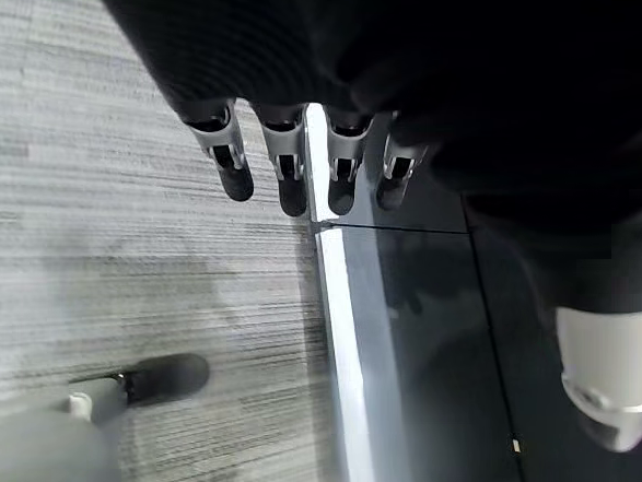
<question>How far is the spot at pixel [230, 436] from where the picture was taken in mm?</question>
<answer>Roughly 481 mm.</answer>
<question>Which is more close to camera, the spot at pixel [166, 324] or the spot at pixel [148, 51]?</question>
<answer>The spot at pixel [148, 51], it seems.</answer>
<question>am i right that the spot at pixel [633, 354] is further from camera than the spot at pixel [448, 259]
Yes or no?</question>
<answer>no</answer>
<question>What's the z-distance of the spot at pixel [268, 72] from the camera in mm?</question>
<answer>It's about 71 mm away.</answer>
<question>Distance from camera to the spot at pixel [345, 259]: does it exceed 800 mm? Yes or no?</question>
<answer>no</answer>
<question>How far is the spot at pixel [166, 324] away from the spot at pixel [633, 354] in mm?</question>
<answer>Just about 514 mm.</answer>
<question>Find the real distance, not the image one, between the spot at pixel [268, 72] and the spot at pixel [448, 259]. (in mm)</question>
<answer>My estimate is 503 mm.</answer>
